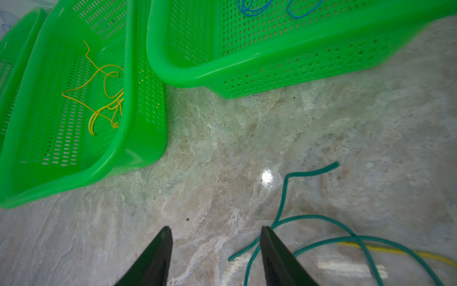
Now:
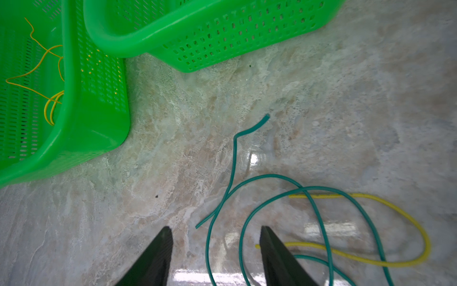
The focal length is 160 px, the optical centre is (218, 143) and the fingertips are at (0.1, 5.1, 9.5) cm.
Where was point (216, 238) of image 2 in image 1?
[250, 276]
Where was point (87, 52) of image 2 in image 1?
[141, 76]
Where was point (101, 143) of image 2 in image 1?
[140, 160]
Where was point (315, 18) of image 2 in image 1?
[373, 58]
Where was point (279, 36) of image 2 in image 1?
[330, 72]
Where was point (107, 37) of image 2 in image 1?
[167, 67]
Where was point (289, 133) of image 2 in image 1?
[338, 172]
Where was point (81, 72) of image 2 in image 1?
[138, 96]
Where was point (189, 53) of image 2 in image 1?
[237, 84]
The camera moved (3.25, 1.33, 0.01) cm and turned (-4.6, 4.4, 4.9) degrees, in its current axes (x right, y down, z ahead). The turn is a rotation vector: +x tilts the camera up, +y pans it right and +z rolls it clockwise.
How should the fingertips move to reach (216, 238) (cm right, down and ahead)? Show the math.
Same point in image 1: (250, 276)
Lens distortion: small
Corrected for the turn = (250, 276) rotated by (4.6, -4.4, -4.9) degrees = (246, 252)
Parallax in x = 246 - 216 = 30 px
Pixels from centre = 246 - 218 = 28 px
Depth = (focal length * move right - pixels from centre * move ahead) / parallax = (160 * 3.25 - 28 * 0.01) / 30 = (520 - 0.28) / 30 = 519.72 / 30 = 17.3 cm
Right of the camera ~ -0.2 cm
Down from the camera ~ 9.6 cm
From the fingertips = (right, down, depth) - fingertips = (-0.2, 9.6, 17.3) - (0.1, 5.1, 9.5) = (-0.3, 4.5, 7.8) cm
Between the fingers? no
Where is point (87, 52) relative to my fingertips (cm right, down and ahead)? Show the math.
Same point in image 1: (141, 76)
Lens distortion: small
Corrected for the turn = (141, 76) rotated by (4.6, -4.4, -4.9) degrees = (115, 65)
Parallax in x = 115 - 87 = 28 px
Pixels from centre = 115 - 218 = -103 px
Depth = (focal length * move right - pixels from centre * move ahead) / parallax = (160 * 3.25 - (-103) * 0.01) / 28 = (520 - (-1.03)) / 28 = 521.03 / 28 = 18.6 cm
Right of the camera ~ -15.2 cm
Down from the camera ~ -9.8 cm
From the fingertips = (right, down, depth) - fingertips = (-15.2, -9.8, 18.6) - (0.1, 5.1, 9.5) = (-15.3, -14.9, 9.1) cm
Between the fingers? no
